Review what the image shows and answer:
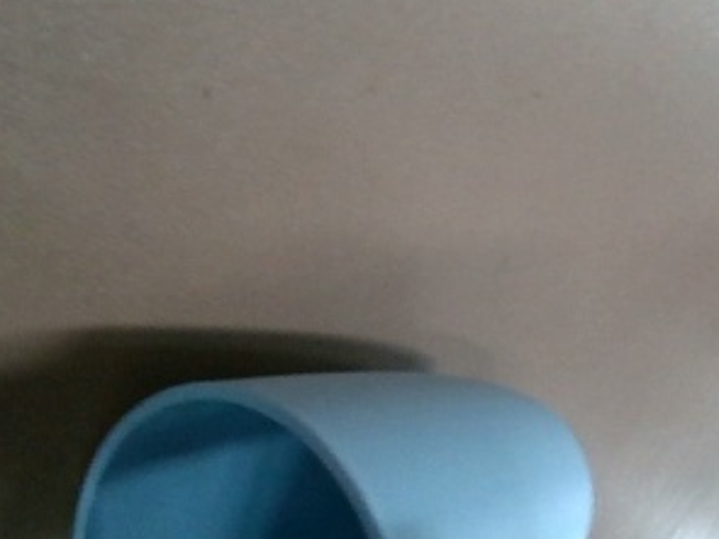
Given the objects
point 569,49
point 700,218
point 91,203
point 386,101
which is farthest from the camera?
point 700,218

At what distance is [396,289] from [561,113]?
0.06 metres

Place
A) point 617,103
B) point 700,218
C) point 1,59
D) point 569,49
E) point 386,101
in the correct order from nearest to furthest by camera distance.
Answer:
point 1,59, point 386,101, point 569,49, point 617,103, point 700,218

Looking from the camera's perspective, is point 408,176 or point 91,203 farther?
point 408,176

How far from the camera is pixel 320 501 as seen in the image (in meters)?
0.22

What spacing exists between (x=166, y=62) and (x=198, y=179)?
2.2 centimetres

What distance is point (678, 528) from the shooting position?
21.87 inches

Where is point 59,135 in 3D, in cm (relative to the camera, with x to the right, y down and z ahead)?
(-4.1, -1.8, 13.9)

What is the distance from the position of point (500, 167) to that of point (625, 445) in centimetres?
21.8

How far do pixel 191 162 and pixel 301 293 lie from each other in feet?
0.15

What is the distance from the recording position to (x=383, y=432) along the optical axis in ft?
0.52

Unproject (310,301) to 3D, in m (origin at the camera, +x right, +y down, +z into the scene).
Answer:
(-0.010, 0.007, 0.197)

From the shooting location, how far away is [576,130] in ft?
0.77

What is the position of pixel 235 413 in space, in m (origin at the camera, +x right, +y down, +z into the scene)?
(-0.023, 0.028, 0.183)

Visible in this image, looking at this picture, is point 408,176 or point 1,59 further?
point 408,176

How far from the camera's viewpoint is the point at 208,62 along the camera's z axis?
150 millimetres

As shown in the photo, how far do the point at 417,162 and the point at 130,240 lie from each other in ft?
0.22

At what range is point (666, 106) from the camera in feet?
0.86

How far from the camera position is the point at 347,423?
155 millimetres

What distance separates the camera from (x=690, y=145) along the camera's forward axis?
0.29 meters

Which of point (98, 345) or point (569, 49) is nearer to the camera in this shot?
point (98, 345)

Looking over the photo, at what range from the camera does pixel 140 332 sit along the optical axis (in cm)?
16.9
